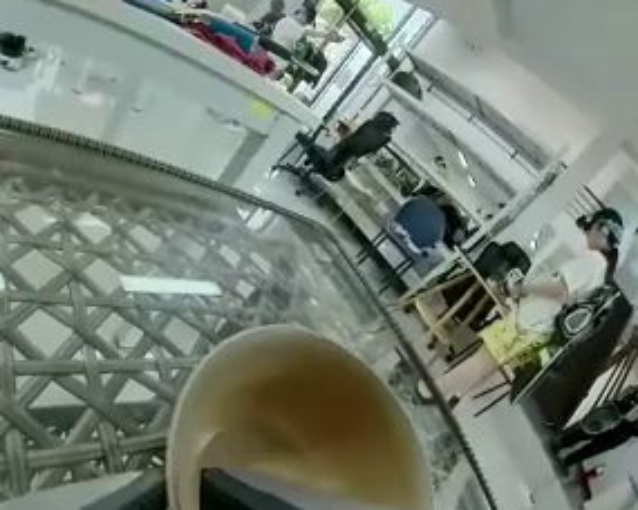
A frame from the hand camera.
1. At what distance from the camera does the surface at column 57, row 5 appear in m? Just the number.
0.250
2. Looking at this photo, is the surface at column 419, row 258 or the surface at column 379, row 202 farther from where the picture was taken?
surface at column 379, row 202
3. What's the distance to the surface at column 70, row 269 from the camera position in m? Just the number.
0.157
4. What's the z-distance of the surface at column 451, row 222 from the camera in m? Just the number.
3.554
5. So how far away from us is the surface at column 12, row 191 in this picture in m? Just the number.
0.159
